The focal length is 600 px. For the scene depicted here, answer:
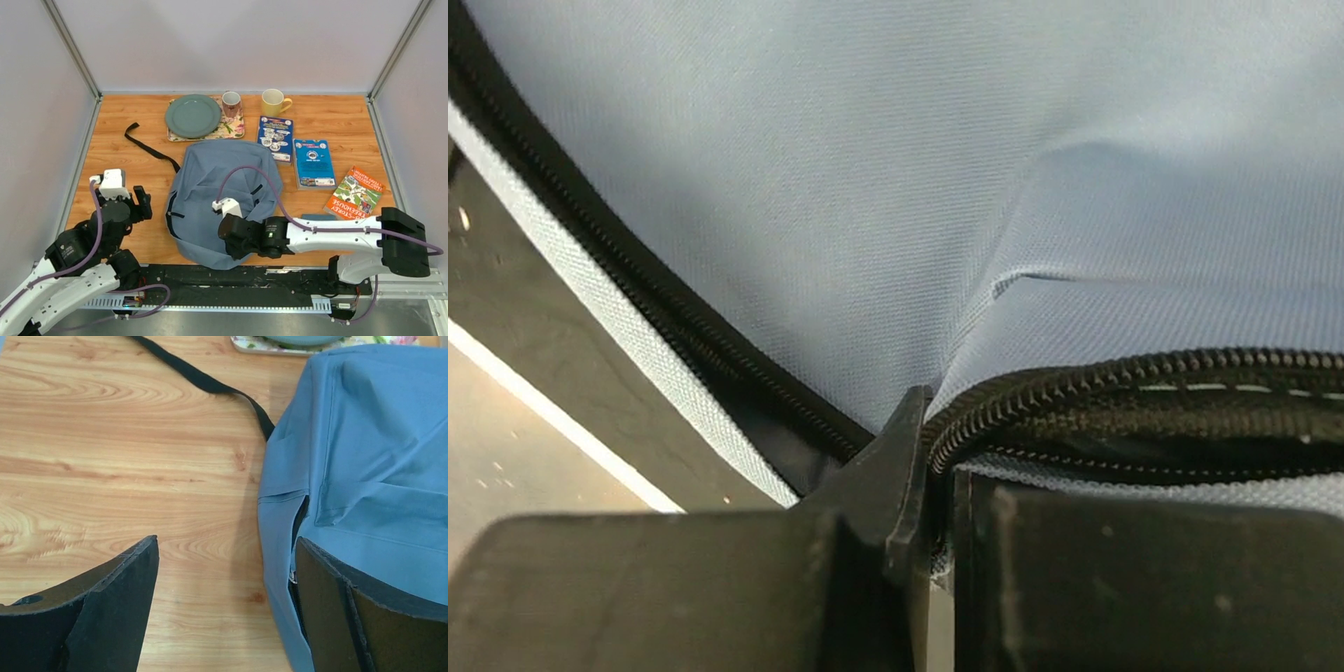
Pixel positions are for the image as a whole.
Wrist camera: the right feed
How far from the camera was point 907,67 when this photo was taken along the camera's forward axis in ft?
0.550

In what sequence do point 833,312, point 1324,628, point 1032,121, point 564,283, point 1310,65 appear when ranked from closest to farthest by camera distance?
point 1324,628, point 1310,65, point 1032,121, point 833,312, point 564,283

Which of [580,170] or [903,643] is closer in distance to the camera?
[903,643]

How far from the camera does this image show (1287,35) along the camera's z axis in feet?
0.431

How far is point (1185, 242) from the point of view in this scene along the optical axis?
13.5 centimetres

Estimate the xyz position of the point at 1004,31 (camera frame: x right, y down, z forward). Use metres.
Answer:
(0.029, -0.080, 0.155)

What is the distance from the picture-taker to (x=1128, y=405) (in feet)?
0.327

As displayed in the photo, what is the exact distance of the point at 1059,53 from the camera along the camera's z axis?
153mm

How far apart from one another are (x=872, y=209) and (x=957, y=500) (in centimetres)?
12.2

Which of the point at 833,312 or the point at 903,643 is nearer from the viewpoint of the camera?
the point at 903,643

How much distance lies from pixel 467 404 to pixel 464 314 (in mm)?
45

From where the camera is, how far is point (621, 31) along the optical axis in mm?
193

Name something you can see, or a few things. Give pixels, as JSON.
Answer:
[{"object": "zip", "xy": [1249, 385]}]

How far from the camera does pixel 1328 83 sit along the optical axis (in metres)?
0.131

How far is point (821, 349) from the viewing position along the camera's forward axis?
207 mm

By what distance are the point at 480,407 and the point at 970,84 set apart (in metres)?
0.260

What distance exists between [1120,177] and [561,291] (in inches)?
8.43

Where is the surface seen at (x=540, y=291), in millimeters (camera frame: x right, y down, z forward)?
(-142, -18, 250)
